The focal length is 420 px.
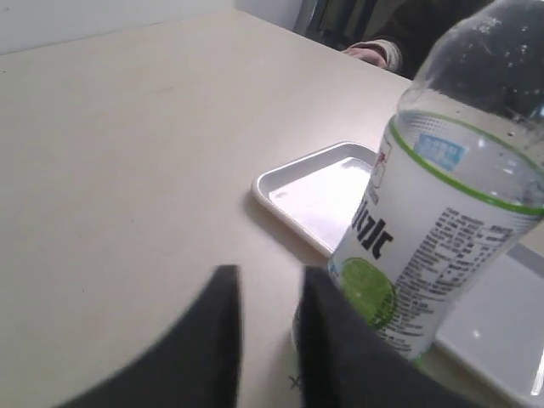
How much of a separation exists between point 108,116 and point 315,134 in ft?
0.743

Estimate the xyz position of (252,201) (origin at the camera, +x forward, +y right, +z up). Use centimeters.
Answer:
(34.7, -1.5, -1.3)

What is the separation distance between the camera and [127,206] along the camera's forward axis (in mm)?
301

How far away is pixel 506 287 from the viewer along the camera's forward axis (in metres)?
0.344

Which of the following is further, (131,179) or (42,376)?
(131,179)

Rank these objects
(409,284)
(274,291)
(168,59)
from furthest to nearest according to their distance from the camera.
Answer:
(168,59)
(274,291)
(409,284)

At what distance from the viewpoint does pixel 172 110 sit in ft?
1.444

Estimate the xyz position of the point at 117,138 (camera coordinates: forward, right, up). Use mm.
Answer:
(367, -133, 40)

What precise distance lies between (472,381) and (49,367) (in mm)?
238

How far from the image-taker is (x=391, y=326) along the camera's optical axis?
188 mm

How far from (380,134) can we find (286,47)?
1.007 feet

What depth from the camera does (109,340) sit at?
0.707ft

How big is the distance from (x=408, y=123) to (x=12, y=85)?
14.95 inches

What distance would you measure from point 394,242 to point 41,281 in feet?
0.619

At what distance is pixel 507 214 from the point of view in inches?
5.75

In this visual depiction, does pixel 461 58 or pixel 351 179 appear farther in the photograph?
pixel 351 179

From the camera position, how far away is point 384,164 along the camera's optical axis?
0.550 ft

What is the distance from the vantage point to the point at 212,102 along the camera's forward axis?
1.587ft

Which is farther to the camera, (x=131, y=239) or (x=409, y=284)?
(x=131, y=239)

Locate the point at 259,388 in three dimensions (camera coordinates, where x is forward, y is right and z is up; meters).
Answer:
(0.217, -0.006, -0.104)

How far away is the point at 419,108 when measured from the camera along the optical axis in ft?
0.512

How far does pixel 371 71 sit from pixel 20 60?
0.571 metres

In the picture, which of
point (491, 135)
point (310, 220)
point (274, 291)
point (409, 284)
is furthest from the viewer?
point (310, 220)
